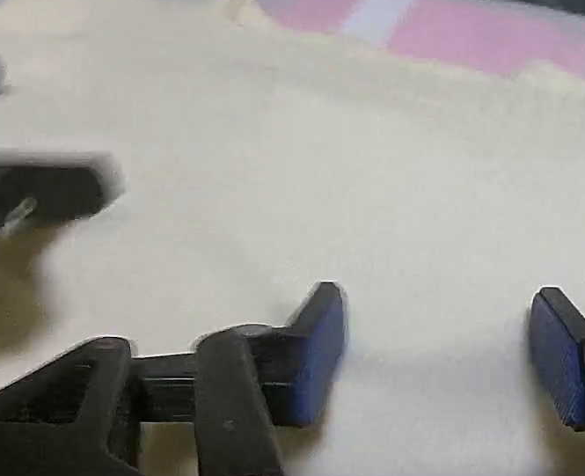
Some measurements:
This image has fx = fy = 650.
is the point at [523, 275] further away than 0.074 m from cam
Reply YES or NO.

YES

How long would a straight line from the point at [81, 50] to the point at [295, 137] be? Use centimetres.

Looks like 14.6 cm.

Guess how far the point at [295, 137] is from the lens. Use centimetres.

Maybe 22.9 cm.

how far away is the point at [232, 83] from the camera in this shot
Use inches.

Close to 10.7 in.

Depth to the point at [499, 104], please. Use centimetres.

The depth is 23.7 cm.

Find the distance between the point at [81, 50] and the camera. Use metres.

It's roughly 0.309 m from the lens.

